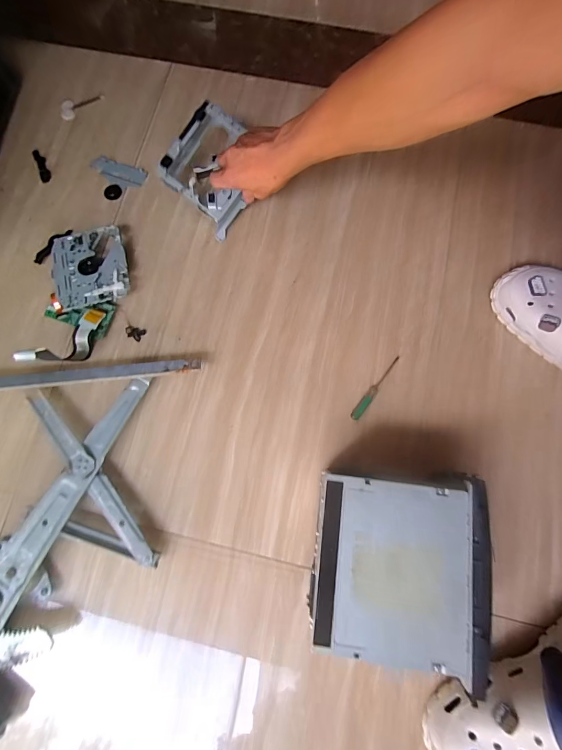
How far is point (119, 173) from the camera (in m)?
0.589
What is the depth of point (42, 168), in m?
0.595
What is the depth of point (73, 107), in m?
0.622
